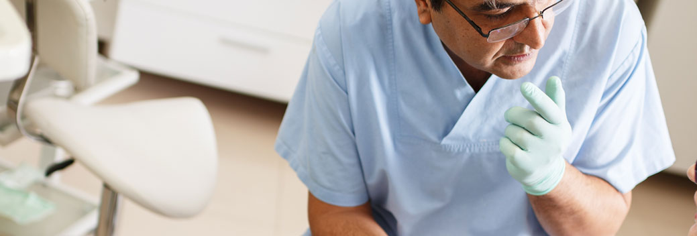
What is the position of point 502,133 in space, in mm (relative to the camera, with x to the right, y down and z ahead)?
(225, 22, 1294)

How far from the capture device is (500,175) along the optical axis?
1302mm

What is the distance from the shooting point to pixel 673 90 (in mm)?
2800

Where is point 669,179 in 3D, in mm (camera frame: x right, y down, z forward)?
(1109, 213, 3074)

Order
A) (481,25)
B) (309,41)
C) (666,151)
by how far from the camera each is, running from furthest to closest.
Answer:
(309,41) → (666,151) → (481,25)

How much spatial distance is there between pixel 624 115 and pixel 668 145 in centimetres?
11

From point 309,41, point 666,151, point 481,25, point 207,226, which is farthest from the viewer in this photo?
point 309,41

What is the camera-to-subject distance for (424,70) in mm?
1284

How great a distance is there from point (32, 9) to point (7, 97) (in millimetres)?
223

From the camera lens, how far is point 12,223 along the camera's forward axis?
207 centimetres

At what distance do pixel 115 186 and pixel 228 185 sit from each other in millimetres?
1112

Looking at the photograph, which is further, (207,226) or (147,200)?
(207,226)

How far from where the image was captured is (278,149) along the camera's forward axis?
1.41 m

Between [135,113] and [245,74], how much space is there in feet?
4.22

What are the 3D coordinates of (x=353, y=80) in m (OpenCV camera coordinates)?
(0.01, -0.05, 1.28)

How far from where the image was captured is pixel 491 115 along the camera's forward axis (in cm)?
128

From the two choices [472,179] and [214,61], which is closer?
[472,179]

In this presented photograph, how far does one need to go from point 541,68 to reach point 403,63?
20cm

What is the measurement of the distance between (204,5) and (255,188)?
608 millimetres

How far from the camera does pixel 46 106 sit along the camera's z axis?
4.76 ft

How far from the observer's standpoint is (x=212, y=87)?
10.1 ft

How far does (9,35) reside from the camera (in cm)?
53

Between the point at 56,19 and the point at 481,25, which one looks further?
the point at 56,19
